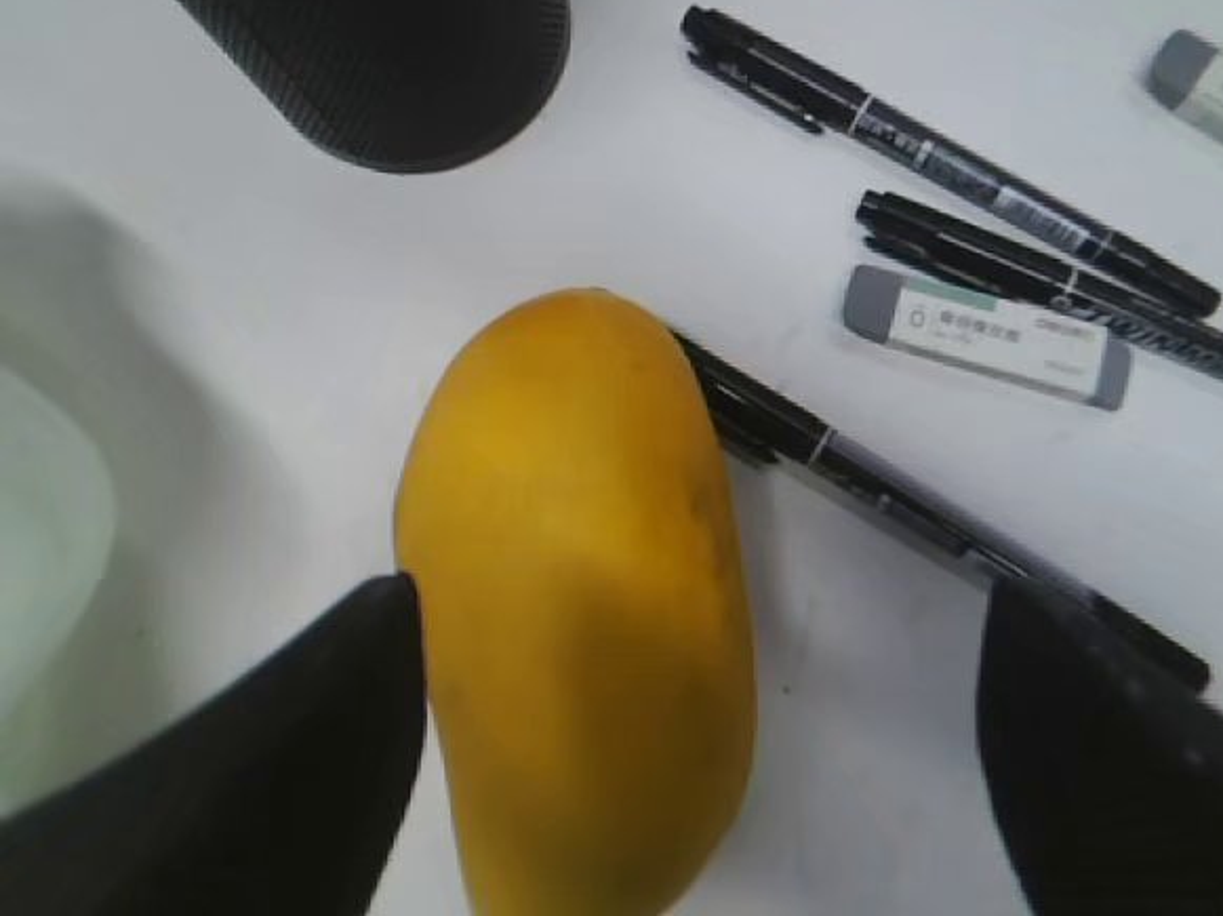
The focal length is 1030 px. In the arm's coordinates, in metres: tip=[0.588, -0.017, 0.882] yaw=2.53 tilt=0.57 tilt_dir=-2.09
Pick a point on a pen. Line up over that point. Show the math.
Pen: pixel (927, 516)
Going straight down, the gripper lands at: (715, 634)
Offset right in the image ≈ 0.045 m
Offset up in the image ≈ 0.026 m
Image right, in the arm's axes = (cos(yaw), sin(yaw)) = (cos(2.53), sin(2.53)) = (-0.819, 0.574)
Image up, in the arm's axes = (-sin(yaw), cos(yaw)) = (-0.574, -0.819)
Move = offset right × image right + offset up × image up = 0.045 × (-0.819, 0.574) + 0.026 × (-0.574, -0.819) = (-0.052, 0.005) m
Target = tip + move = (0.588, -0.017) + (-0.052, 0.005) = (0.536, -0.012) m
Length of the move = √((-0.052)² + 0.005²) = 0.052 m
Lined up before the move (within 0.02 m)? 0.052 ≥ 0.02, so no
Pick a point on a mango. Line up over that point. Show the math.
Mango: pixel (579, 603)
Going straight down, the gripper lands at: (715, 634)
Offset right in the image ≈ -0.019 m
Offset up in the image ≈ 0.008 m
Image right, in the arm's axes = (cos(yaw), sin(yaw)) = (cos(2.53), sin(2.53)) = (-0.819, 0.574)
Image up, in the arm's axes = (-sin(yaw), cos(yaw)) = (-0.574, -0.819)
Move = offset right × image right + offset up × image up = -0.019 × (-0.819, 0.574) + 0.008 × (-0.574, -0.819) = (0.011, -0.017) m
Target = tip + move = (0.588, -0.017) + (0.011, -0.017) = (0.599, -0.034) m
Length of the move = √(0.011² + (-0.017)²) = 0.02025 m
Lined up before the move (within 0.02 m)? 0.02025 ≥ 0.02, so no
